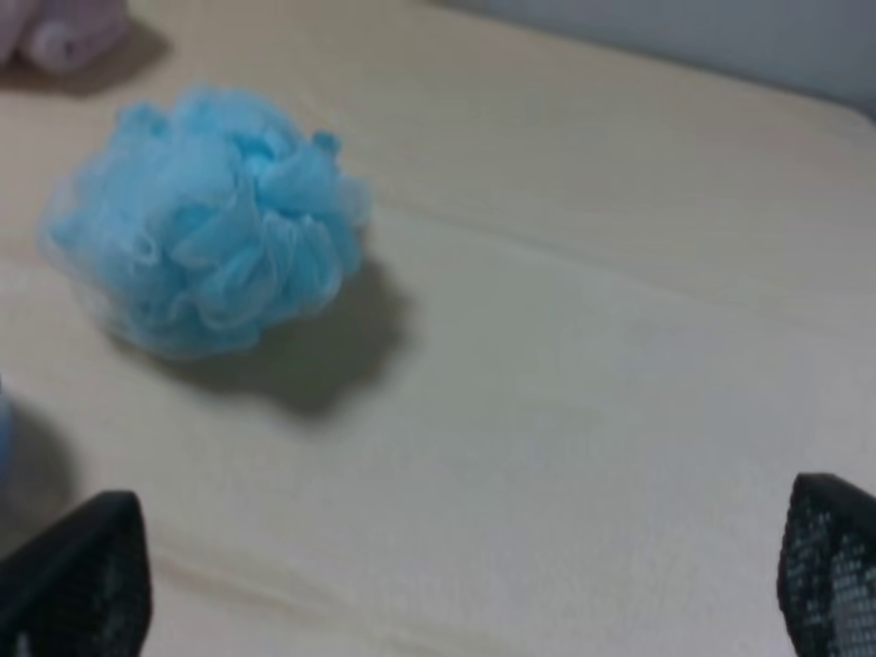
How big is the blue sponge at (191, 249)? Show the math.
Actual size ≈ 13.8 cm
Edge pixels: (121, 336), (293, 123)
Size in the image = √((293 - 121)² + (336 - 123)²) = 274 px
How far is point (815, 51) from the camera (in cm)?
67.7
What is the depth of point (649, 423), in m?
0.486
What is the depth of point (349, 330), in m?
0.480
